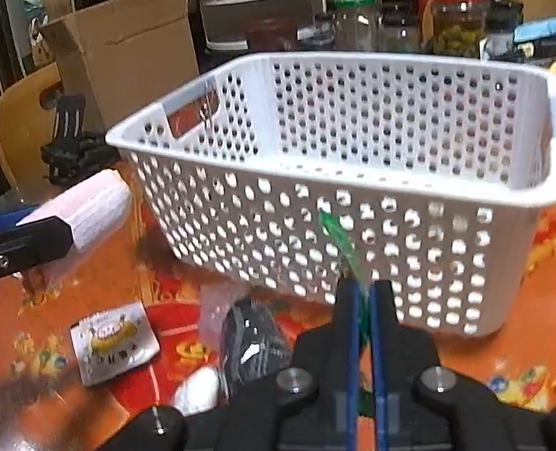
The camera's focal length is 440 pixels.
### what is distance of the small white wad at column 198, row 390 to the camera
24 cm

### quick q: pixel column 308, row 190 farther from cam than the white sachet at column 113, row 341?
nope

### depth from camera for pixel column 401, row 292
24 cm

### Does pixel column 510, row 240 sit beyond the 9.5 cm mark from the camera?
yep

